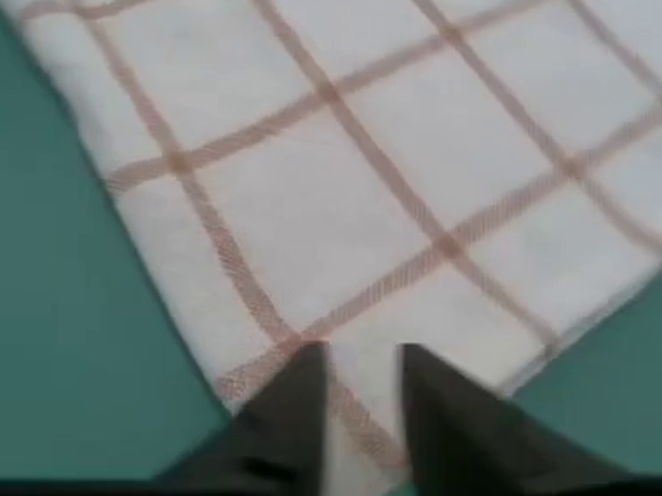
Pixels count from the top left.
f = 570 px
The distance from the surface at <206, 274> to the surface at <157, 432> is 4.7 centimetres.
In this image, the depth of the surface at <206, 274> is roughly 16.8 centimetres.
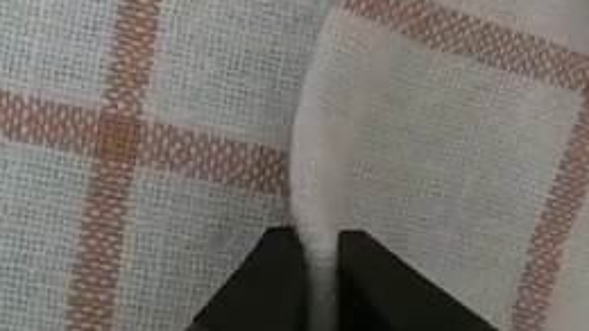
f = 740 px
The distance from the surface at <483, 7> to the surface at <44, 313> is 8.6 centimetres.
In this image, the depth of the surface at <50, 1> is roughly 10.7 centimetres.
